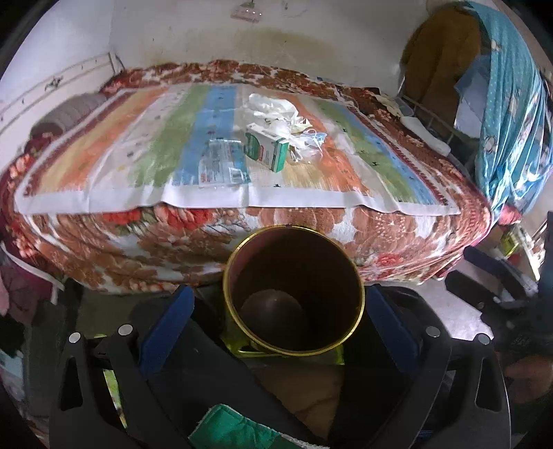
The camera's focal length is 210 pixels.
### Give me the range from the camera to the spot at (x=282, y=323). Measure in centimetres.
approx. 53.0 cm

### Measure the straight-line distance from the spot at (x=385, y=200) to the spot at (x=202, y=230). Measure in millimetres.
approx. 420 mm

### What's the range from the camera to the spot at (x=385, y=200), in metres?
approx. 0.474 m

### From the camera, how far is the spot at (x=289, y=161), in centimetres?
approx. 46.8 cm

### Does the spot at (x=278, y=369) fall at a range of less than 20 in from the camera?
yes

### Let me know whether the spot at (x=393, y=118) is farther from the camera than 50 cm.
yes

